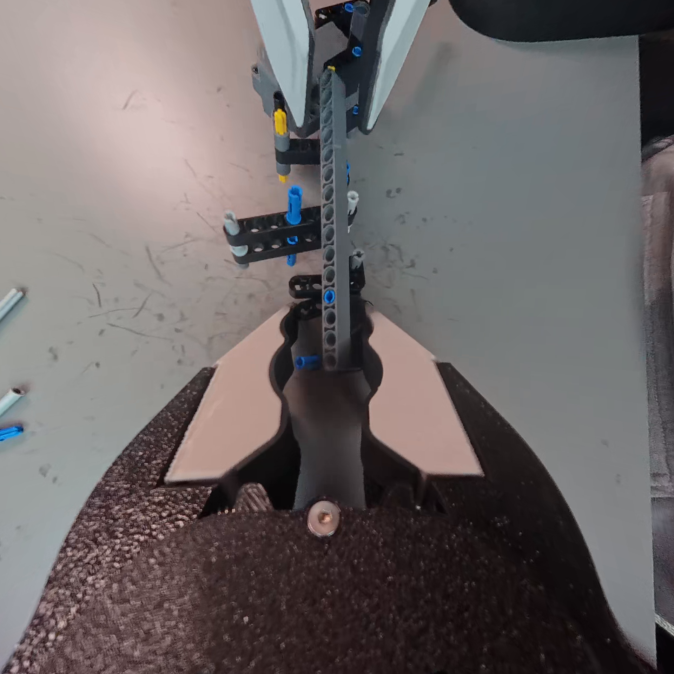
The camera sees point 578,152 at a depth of 18 cm.
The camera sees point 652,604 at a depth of 14 cm.
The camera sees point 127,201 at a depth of 16 cm.
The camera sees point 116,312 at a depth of 15 cm.
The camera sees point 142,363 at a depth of 15 cm.
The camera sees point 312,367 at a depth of 14 cm.
